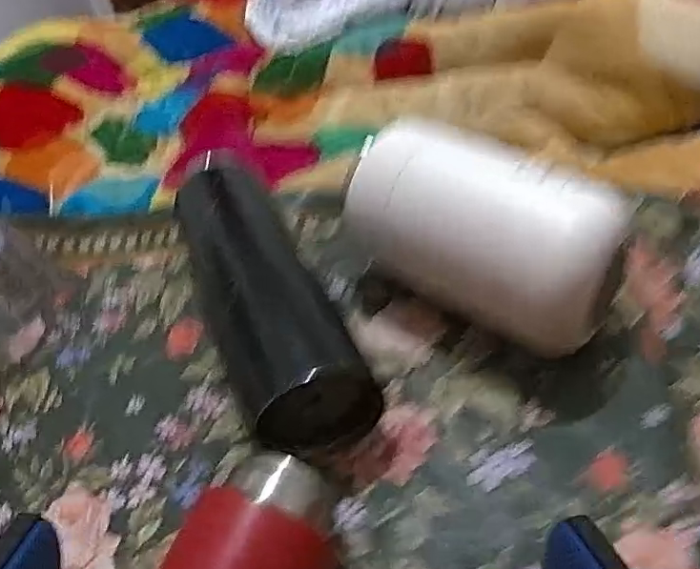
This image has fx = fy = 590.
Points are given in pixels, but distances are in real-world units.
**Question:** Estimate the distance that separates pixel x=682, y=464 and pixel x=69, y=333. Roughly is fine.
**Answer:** Roughly 37 centimetres.

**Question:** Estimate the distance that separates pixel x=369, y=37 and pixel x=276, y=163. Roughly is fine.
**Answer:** Roughly 26 centimetres.

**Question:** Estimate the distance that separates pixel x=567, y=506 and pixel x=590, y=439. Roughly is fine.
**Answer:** Roughly 4 centimetres.

